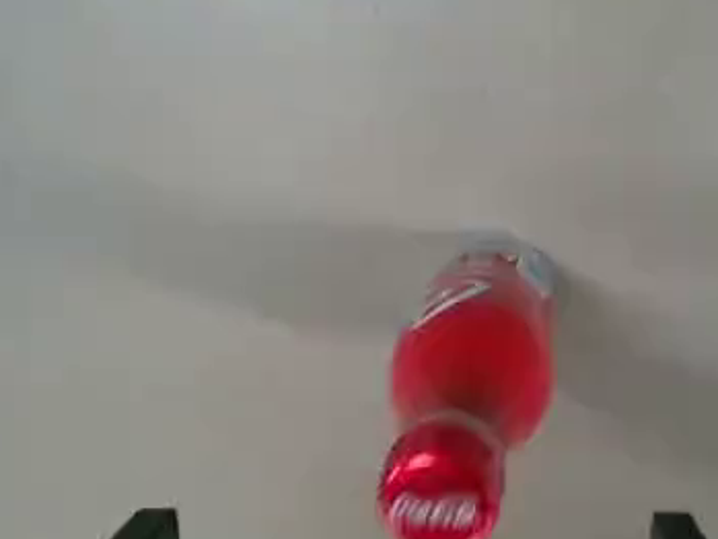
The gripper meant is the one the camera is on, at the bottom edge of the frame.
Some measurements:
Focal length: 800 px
Depth aside, aligning with the small slim red bottle at column 474, row 361 needs a move of 10 mm right and 12 mm up.
For the fingertips to be even with the red cap at column 443, row 478, the arm must advance 31 mm.
Only counting the approach direction, the small slim red bottle at column 474, row 361 is forward of the fingertip plane by 83 mm.
Measured sideways from the fingers, the position of the red cap at column 443, row 478 is 3 mm right.
